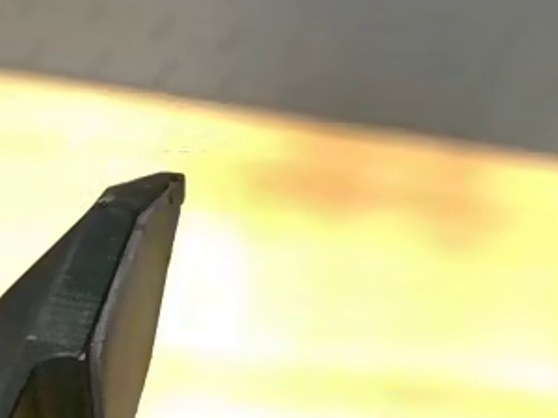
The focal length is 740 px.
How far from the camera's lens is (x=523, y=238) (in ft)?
0.871

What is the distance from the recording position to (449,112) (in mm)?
278

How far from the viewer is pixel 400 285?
0.253 m

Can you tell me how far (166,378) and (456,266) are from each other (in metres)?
0.106

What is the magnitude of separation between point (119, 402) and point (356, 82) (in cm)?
19.7

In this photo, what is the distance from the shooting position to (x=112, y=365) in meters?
0.086

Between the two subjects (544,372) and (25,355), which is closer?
(25,355)

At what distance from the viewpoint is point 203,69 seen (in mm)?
268

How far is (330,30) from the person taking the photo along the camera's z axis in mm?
249

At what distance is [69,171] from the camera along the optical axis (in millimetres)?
276

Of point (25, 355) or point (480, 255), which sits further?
point (480, 255)

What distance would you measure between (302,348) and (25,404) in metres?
0.169

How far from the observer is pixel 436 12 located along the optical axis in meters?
0.239

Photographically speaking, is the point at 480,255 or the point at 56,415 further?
the point at 480,255

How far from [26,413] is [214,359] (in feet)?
0.534

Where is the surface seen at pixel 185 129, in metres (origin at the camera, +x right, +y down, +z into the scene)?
(-0.036, -0.031, 0.288)

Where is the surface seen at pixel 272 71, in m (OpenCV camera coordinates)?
(-0.002, -0.050, 0.267)

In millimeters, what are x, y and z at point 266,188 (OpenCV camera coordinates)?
(-4, -8, 274)

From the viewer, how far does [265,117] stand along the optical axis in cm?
28.7

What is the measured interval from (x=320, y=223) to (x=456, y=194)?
0.054 meters

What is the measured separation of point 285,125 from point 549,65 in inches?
4.02
